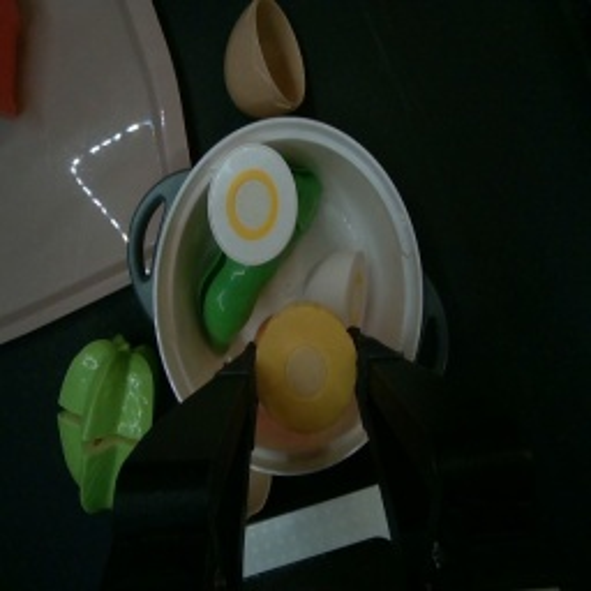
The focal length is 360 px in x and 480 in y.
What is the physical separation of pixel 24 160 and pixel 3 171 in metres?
0.01

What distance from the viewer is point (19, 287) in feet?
0.73

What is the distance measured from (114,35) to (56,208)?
8.5cm

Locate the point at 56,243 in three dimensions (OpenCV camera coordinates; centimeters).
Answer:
(-14.7, -2.5, 22.0)

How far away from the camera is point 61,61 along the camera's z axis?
21.3cm

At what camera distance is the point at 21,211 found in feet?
0.72

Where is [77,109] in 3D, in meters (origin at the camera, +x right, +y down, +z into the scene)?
(-0.132, -0.085, 0.215)

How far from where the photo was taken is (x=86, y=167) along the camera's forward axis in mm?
217

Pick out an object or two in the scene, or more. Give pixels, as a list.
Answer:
- white pot [398,234]
- green leaf toy [102,419]

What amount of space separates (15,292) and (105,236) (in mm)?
63

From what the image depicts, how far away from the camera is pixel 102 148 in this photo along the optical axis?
0.710 feet

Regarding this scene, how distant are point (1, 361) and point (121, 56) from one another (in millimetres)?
160

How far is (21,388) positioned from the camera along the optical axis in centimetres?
22.6

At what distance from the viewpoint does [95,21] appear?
212 millimetres

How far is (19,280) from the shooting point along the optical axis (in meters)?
0.22
